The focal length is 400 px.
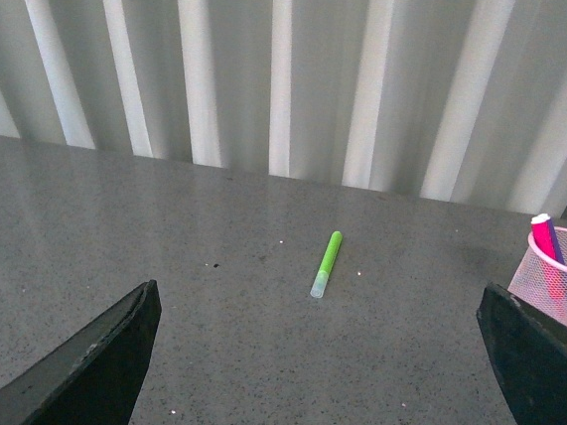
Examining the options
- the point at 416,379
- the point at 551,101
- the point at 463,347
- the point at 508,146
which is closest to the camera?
the point at 416,379

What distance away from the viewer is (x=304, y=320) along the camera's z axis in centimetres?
45.0

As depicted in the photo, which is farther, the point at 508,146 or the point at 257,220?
the point at 508,146

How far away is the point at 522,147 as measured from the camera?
67.3 cm

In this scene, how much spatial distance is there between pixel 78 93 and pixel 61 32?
10.9 cm

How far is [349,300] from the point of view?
18.90 inches

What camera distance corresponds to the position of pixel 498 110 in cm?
62.4

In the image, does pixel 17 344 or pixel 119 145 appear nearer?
pixel 17 344

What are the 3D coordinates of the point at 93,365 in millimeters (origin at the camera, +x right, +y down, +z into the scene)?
(-34, 27, 70)

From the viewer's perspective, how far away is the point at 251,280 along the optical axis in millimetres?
503

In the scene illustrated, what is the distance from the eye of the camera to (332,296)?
1.592ft

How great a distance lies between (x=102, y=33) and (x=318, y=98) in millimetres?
396

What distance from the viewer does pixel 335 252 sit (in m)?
0.55

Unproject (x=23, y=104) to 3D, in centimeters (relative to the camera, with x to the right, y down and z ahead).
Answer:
(-54.6, -22.6, 82.0)

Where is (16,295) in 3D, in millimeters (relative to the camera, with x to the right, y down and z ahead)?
(-318, 99, 464)

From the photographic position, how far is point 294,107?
2.194ft

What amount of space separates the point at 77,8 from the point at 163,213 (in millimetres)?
400

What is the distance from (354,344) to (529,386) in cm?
35.8

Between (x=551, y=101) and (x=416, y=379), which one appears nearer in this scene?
(x=416, y=379)

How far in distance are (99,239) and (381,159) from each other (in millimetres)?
472

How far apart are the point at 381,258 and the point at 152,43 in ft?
1.74

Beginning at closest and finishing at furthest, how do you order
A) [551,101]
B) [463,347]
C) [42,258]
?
[463,347]
[42,258]
[551,101]

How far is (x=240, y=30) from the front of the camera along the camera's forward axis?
0.65m
